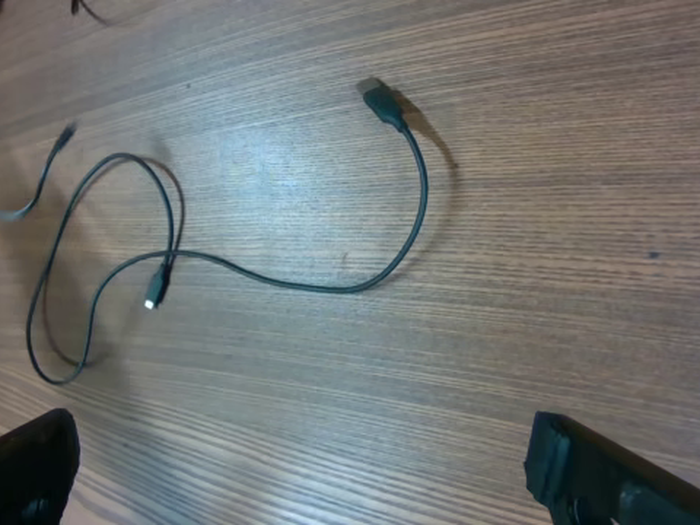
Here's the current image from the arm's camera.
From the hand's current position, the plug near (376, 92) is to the right.
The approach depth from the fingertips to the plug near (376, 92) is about 9.6in.
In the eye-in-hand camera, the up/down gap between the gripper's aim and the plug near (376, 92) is 1.8in up.
